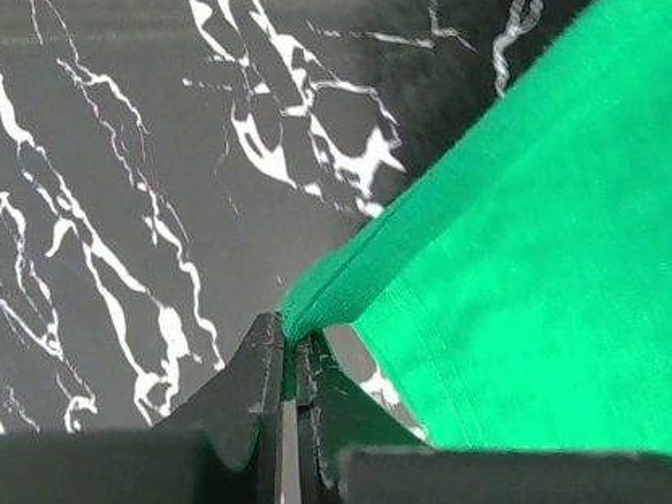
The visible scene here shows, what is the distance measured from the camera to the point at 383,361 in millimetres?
212

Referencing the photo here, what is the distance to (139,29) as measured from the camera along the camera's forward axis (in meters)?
0.213

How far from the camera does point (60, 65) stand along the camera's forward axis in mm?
231

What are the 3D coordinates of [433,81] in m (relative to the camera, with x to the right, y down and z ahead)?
(0.028, -0.049, 0.183)

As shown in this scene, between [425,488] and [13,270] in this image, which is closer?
[425,488]

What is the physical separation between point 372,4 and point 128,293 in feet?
0.491

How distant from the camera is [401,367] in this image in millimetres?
210

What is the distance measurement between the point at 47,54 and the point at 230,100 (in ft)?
0.265

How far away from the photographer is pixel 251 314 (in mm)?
234

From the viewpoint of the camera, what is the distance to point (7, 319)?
29.0cm

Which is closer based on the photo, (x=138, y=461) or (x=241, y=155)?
(x=138, y=461)

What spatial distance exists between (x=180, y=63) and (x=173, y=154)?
0.032 meters

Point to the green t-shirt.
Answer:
(606,201)

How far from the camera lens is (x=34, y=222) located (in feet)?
0.861

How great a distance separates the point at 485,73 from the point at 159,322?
158mm

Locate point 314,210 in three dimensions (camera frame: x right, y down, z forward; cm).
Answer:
(-0.8, -1.4, 21.1)

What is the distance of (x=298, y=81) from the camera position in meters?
0.198

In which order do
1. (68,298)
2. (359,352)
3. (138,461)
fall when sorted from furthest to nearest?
(68,298)
(359,352)
(138,461)
